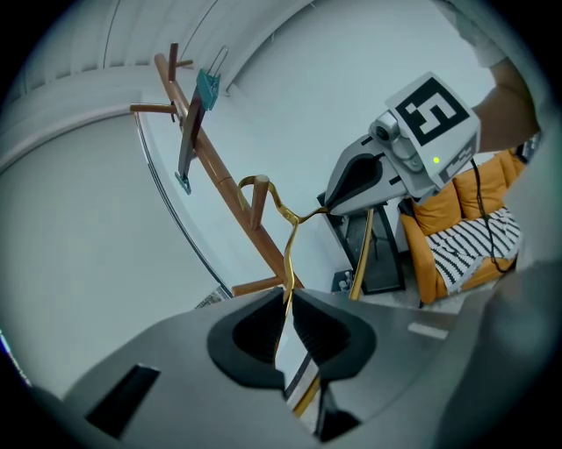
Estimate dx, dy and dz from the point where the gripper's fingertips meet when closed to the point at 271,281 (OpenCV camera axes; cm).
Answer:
(-2.6, 4.8, 11.0)

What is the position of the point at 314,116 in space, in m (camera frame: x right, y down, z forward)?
(0.303, -0.985, 1.010)

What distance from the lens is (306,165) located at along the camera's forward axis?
1.244 m

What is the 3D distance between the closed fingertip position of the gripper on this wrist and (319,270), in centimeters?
137.2

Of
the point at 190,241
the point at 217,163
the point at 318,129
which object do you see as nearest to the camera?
the point at 217,163

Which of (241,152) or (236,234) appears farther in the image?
(241,152)

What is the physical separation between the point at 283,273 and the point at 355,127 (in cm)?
129.4

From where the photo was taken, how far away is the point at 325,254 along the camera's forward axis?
152.2 centimetres

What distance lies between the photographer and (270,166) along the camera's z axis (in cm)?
129.0

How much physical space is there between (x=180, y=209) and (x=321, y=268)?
1.394 meters

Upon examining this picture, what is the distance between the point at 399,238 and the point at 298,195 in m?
1.127

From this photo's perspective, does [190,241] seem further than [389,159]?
Yes

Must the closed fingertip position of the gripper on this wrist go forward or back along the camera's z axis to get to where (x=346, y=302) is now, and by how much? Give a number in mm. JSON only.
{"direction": "back", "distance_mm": 36}

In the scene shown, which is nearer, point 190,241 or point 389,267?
point 190,241

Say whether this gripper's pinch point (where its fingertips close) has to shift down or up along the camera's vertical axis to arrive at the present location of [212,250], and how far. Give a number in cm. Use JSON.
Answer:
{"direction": "down", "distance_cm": 9.9}

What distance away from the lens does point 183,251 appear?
713 millimetres

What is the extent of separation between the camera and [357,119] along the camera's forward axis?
2.849 feet

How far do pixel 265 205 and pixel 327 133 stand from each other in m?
0.862

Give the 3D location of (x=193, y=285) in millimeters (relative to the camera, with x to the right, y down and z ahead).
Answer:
(-552, 393, 696)

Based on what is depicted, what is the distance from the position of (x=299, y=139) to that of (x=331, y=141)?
0.314m

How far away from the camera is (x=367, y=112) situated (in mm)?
805

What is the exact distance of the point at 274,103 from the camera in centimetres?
109.7

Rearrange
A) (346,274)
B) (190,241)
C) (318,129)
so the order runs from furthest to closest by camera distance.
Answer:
(346,274), (318,129), (190,241)

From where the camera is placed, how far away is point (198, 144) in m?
0.179

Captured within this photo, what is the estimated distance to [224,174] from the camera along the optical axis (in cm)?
19.7

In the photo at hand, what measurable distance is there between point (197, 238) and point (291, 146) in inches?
46.47

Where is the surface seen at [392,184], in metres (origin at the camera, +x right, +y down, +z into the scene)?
(0.120, -0.042, 0.117)
